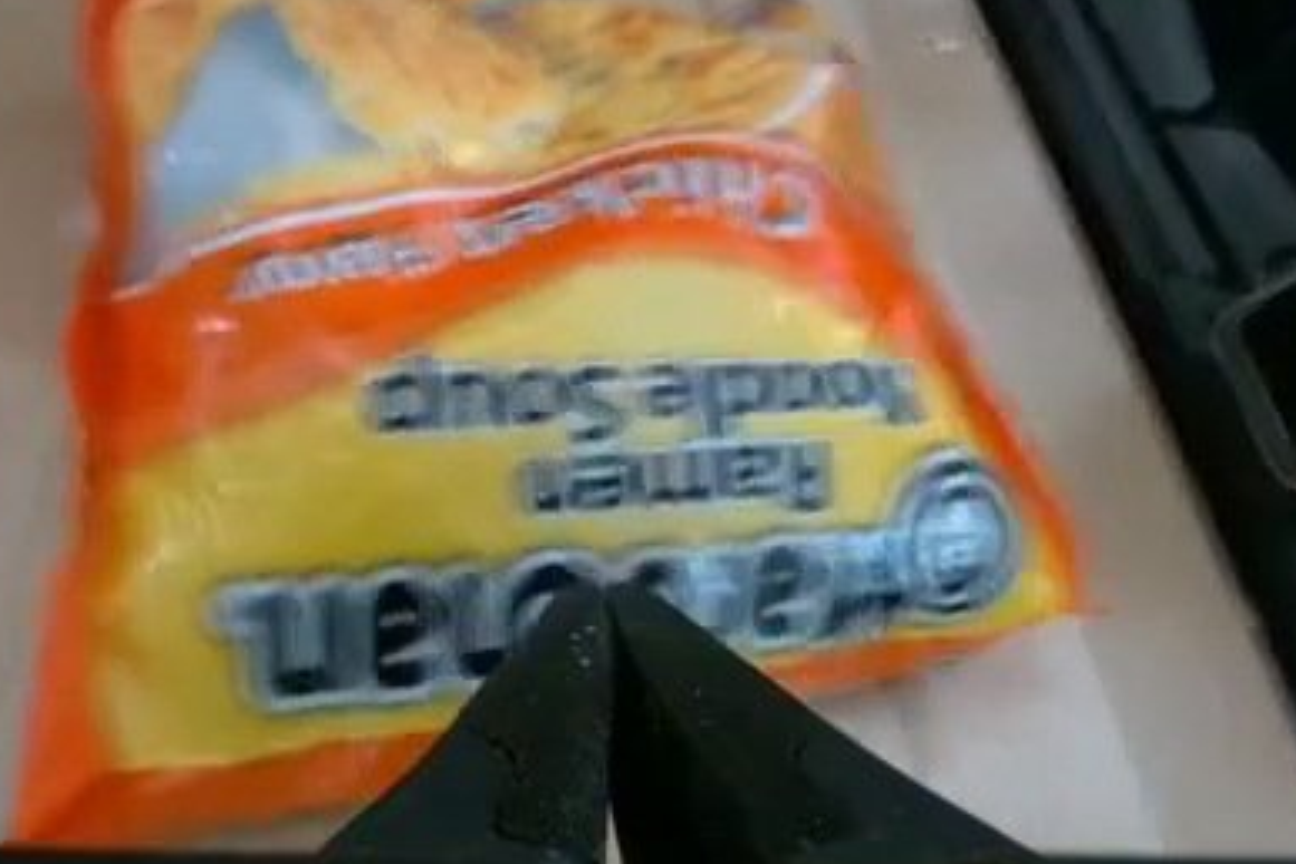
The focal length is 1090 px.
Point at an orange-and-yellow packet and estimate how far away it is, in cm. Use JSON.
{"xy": [510, 339], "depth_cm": 11.9}
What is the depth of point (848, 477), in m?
0.128
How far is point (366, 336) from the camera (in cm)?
11.7
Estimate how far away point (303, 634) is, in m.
0.110
